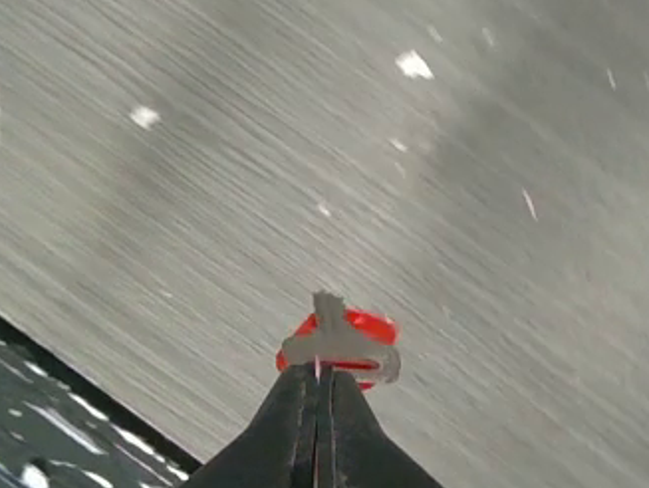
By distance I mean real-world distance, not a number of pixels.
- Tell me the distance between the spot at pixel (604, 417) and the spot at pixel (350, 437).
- 23 centimeters.
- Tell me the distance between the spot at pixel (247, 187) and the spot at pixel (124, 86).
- 6 centimeters.
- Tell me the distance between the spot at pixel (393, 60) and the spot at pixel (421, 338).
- 11 centimeters.
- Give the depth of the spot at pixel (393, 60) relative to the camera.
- 29 centimeters.
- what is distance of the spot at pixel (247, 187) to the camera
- 31 centimeters.
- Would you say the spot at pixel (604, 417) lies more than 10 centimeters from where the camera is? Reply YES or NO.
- YES.
